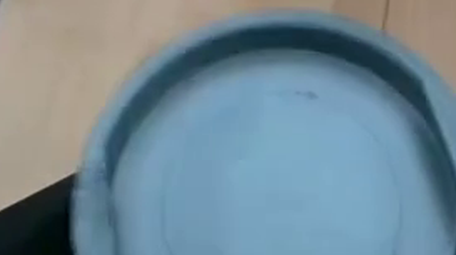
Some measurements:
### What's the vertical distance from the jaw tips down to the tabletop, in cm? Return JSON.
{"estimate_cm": 3.2}

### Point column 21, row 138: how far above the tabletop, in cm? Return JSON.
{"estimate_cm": 0.0}

